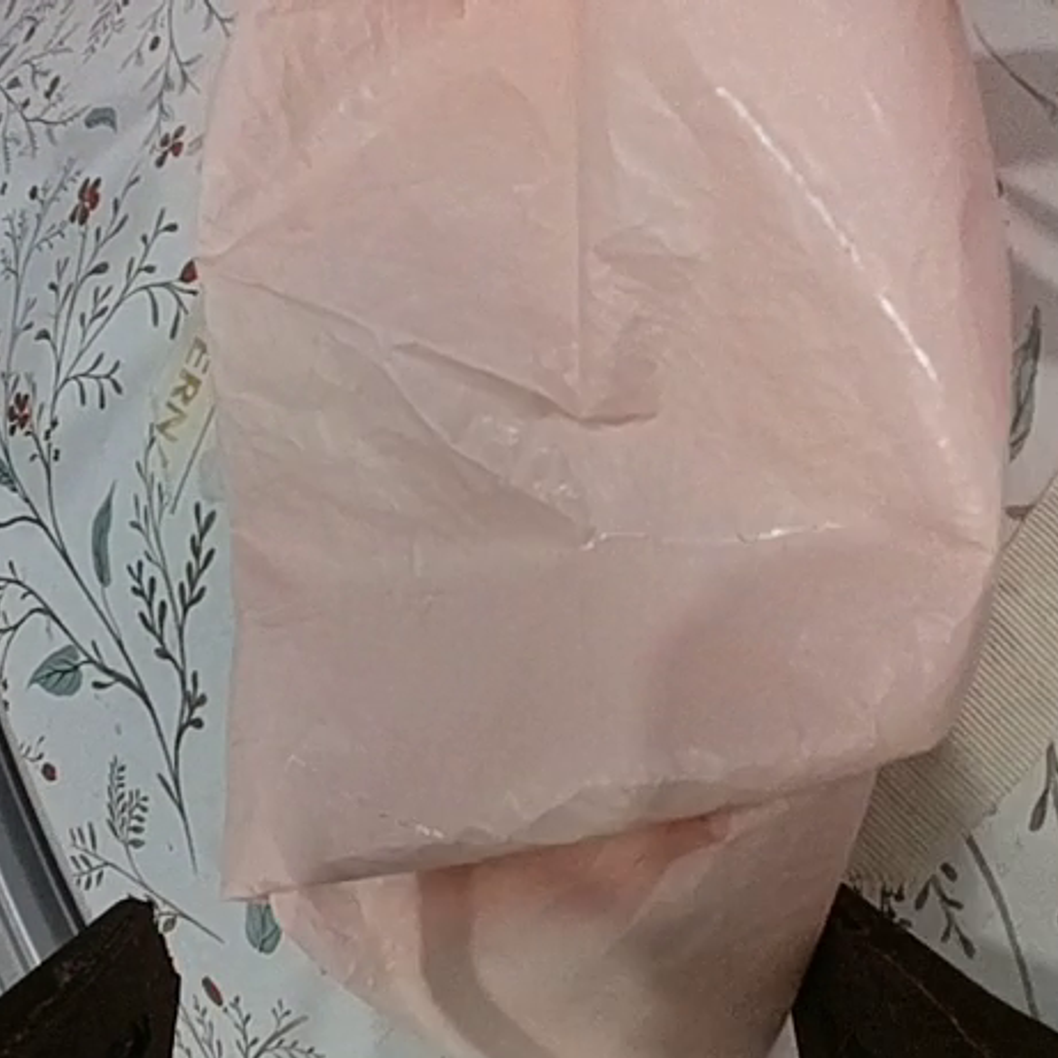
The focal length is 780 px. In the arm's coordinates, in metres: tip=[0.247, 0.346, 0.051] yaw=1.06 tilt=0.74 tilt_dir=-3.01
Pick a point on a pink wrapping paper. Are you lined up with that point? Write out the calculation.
Pink wrapping paper: pixel (609, 299)
Spot straight below the gripper: (502, 931)
Error right in the picture ≈ 0.022 m
Error up in the picture ≈ 0.079 m
Picture right, in the arm's axes = (cos(yaw), sin(yaw)) = (cos(1.06), sin(1.06)) = (0.489, 0.872)
Picture up, in the arm's axes = (-sin(yaw), cos(yaw)) = (-0.872, 0.489)
Move = error right × picture right + error up × picture up = 0.022 × (0.489, 0.872) + 0.079 × (-0.872, 0.489) = (-0.058, 0.058) m
Target = tip + move = (0.247, 0.346) + (-0.058, 0.058) = (0.189, 0.404) m
Distance to move = √((-0.058)² + 0.058²) = 0.082 m
Lined up (within 0.02 m)? 0.082 ≥ 0.02, so no
